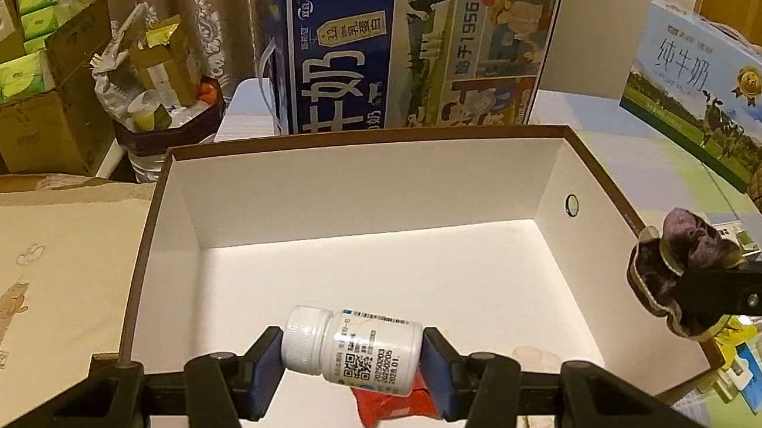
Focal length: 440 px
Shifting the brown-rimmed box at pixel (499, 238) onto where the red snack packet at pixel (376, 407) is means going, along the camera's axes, 129 millimeters to the left, 113 millimeters down and 136 millimeters back.
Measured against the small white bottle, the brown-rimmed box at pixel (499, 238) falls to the right in the image.
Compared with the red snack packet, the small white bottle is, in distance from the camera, closer.
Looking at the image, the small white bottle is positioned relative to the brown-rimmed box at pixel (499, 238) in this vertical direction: down.
